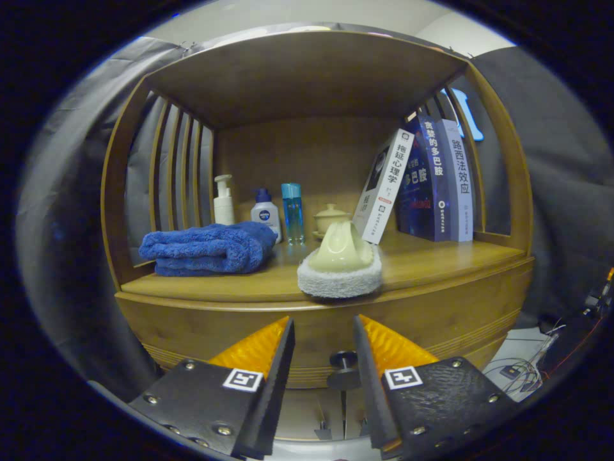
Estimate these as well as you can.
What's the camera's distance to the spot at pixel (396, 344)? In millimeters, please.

The spot at pixel (396, 344) sits about 93 mm away.

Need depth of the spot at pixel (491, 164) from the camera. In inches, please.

Depth: 21.1 in.

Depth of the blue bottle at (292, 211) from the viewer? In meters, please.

Maybe 0.438 m.

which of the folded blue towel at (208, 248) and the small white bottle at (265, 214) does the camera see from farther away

The small white bottle is further.

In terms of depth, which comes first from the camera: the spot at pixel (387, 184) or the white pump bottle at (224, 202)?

That's the spot at pixel (387, 184).

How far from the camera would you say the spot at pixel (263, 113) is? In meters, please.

Somewhere near 0.448 m.

